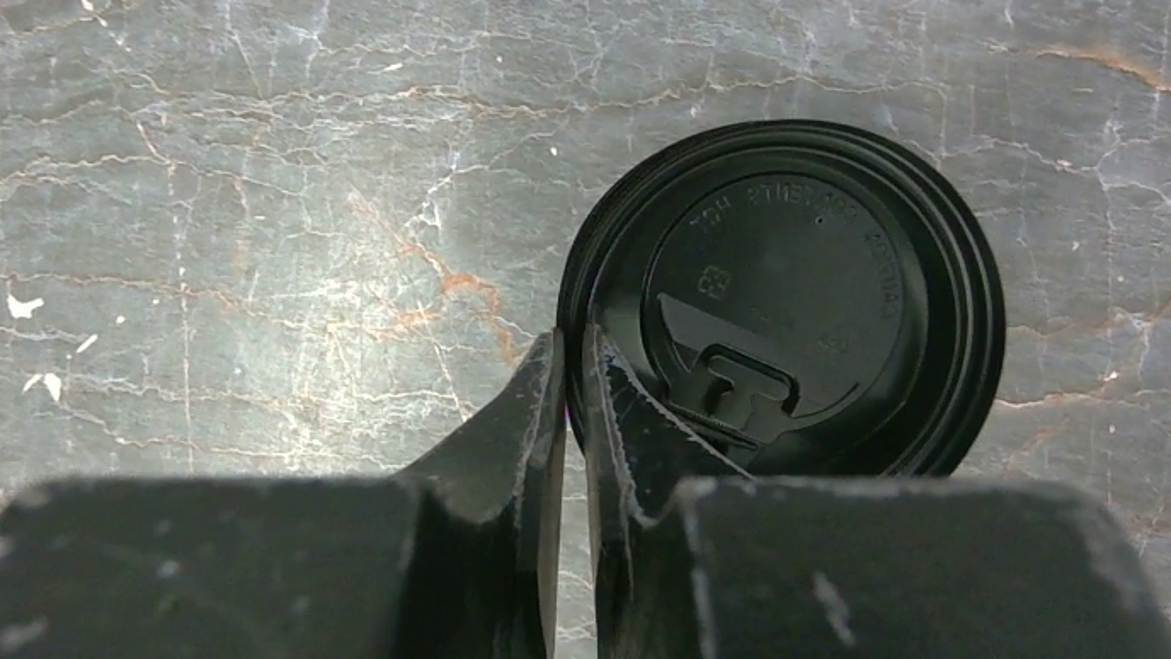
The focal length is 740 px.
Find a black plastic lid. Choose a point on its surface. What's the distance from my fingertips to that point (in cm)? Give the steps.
Where the fingertips would meet: at (574, 347), depth ≈ 15.0 cm
Black plastic lid: at (783, 278), depth ≈ 18.3 cm
Ahead = object depth − fingertip depth = 18.3 − 15.0 = 3.3 cm
Right of the fingertips ≈ 5.2 cm
Down from the fingertips ≈ -1.3 cm
Straight-line distance = √(ahead² + right² + down²) = √(3.3² + 5.2² + (-1.3)²) = 6.3 cm
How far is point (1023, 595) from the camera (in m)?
0.03
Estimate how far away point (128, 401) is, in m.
0.22
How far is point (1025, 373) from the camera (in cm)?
19.9
